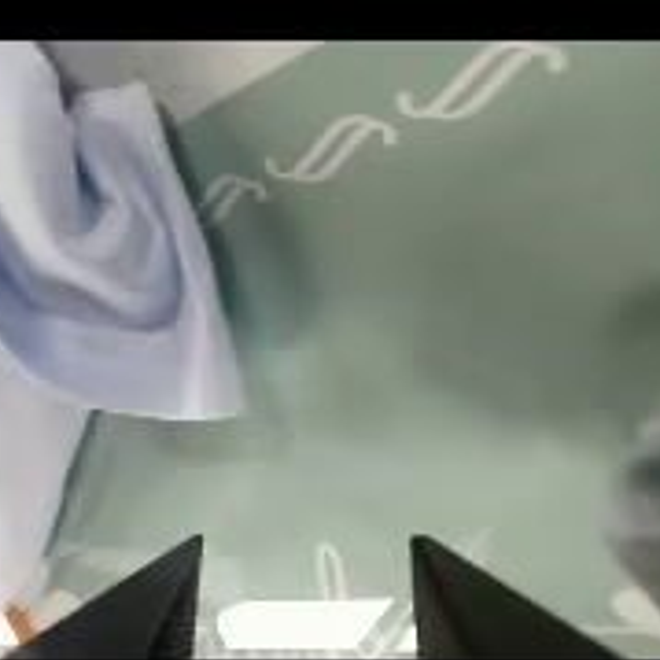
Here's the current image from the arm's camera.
### Estimate the distance from the camera to the spot at (119, 271).
1: 219 millimeters 2: 106 millimeters 3: 451 millimeters 4: 932 millimeters
1: 219 millimeters

### depth of the spot at (529, 355)
1: 174 millimeters 2: 349 millimeters
1: 174 millimeters

### Compared with the spot at (341, 138), is the spot at (215, 282) farther from the camera?
1: Yes 2: No
1: Yes

### What's the front-to-back distance from the spot at (153, 602) to the spot at (455, 388), relative to the camera?
1: 39 millimeters 2: 75 millimeters 3: 20 millimeters
1: 39 millimeters

### Estimate the camera's range to the spot at (341, 226).
1: 91 millimeters 2: 389 millimeters 3: 188 millimeters 4: 806 millimeters
3: 188 millimeters

